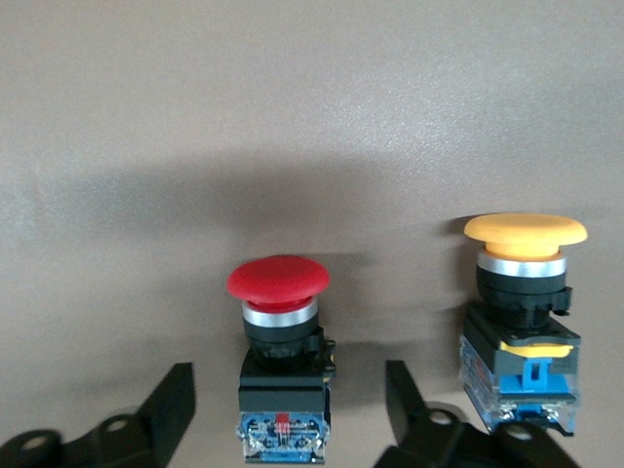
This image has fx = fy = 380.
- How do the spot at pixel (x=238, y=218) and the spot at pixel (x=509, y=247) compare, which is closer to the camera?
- the spot at pixel (x=509, y=247)
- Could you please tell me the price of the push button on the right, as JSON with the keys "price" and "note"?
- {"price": null, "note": "The price cannot be told from the photo."}
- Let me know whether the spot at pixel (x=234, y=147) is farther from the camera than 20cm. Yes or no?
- no
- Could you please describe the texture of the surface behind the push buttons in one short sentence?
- The surface looks smooth, with a slight sheen and a fine speckle where the light catches it.
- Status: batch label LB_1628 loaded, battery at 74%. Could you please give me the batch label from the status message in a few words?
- Batch label LB_1628
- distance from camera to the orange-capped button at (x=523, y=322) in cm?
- about 13.3cm
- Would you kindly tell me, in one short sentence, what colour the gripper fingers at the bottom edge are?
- The gripper fingers are black.
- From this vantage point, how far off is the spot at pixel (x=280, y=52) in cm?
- about 14.6cm
